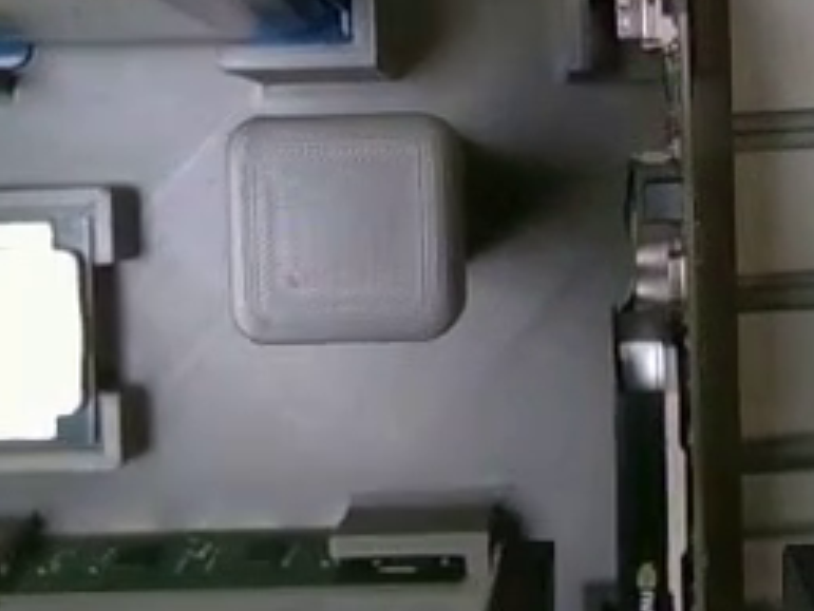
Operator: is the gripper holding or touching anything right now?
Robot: no gripper can be seen in the photo, so nothing is shown being held or touched.
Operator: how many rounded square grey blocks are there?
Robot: there's one rounded square grey block.
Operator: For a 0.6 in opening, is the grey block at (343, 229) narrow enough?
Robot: no
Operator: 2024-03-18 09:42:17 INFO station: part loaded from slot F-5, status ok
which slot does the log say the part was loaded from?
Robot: slot F-5
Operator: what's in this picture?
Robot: a top-down view of a grey surface with a rounded square grey block near the middle, grey holders with green and bright white parts around it, and a dark frame with metal connectors along the right side.
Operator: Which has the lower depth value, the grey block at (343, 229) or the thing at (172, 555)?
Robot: The grey block is in front.
